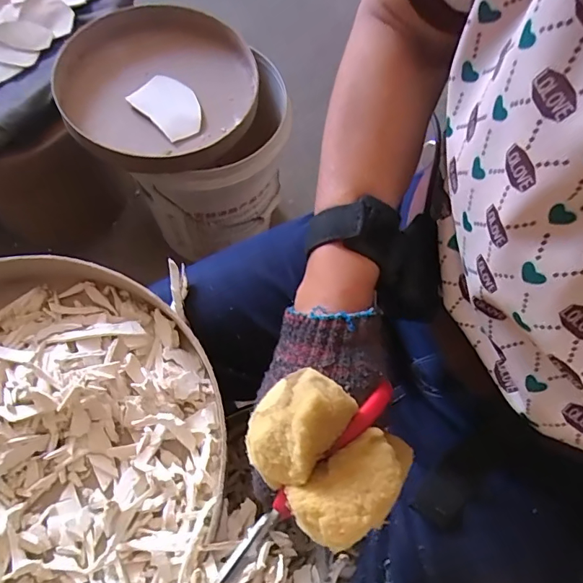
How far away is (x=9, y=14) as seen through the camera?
30.09 inches

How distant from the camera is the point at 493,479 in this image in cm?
35.0

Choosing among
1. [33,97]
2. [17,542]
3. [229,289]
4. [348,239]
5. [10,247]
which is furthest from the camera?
[10,247]

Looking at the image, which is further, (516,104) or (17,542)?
(17,542)

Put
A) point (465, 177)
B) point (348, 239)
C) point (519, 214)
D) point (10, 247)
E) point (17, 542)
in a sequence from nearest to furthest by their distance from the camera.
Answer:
1. point (519, 214)
2. point (465, 177)
3. point (348, 239)
4. point (17, 542)
5. point (10, 247)

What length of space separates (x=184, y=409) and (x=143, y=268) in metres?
0.75

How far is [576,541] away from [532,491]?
43mm

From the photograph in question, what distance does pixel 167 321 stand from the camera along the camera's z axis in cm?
36.0

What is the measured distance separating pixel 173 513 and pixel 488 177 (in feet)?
0.92

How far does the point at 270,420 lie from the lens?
0.22m

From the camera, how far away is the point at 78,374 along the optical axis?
1.078ft

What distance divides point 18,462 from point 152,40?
2.040ft

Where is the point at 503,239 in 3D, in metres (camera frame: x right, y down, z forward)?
(0.094, -0.023, 0.209)

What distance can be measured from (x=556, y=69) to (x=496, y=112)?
0.103 feet

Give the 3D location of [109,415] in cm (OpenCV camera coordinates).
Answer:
(-13.7, 9.3, 33.5)

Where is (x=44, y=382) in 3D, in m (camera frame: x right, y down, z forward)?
(-0.180, 0.067, 0.323)

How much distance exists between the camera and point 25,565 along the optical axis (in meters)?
0.29

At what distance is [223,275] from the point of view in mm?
428

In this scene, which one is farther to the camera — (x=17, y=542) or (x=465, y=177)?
(x=17, y=542)

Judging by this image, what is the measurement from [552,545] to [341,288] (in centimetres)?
25.9

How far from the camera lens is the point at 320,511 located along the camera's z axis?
0.21 m

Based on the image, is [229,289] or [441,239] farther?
[229,289]

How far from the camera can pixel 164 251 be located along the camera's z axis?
3.379 ft
